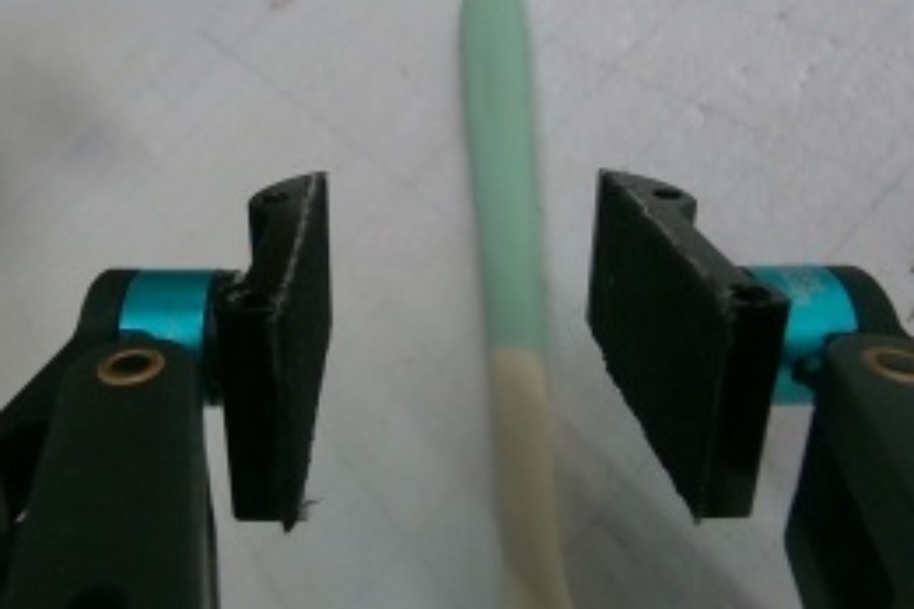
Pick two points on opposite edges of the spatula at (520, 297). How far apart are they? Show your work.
True span ≈ 1.1 cm
Opposite edges: (484, 301), (543, 296)
Span in pixels = √((543 - 484)² + (301 - 296)²) = 59 px
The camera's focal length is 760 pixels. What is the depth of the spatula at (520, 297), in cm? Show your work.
Distance from the camera = focal length × true span / span in pixels = 760 × 1.1 / 59 = 14.2 cm
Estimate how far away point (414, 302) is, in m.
0.153
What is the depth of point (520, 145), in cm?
16.1
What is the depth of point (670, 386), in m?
0.075
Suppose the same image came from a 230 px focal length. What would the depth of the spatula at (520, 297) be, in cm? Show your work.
Distance from the camera = focal length × true span / span in pixels = 230 × 1.1 / 59 = 4.3 cm
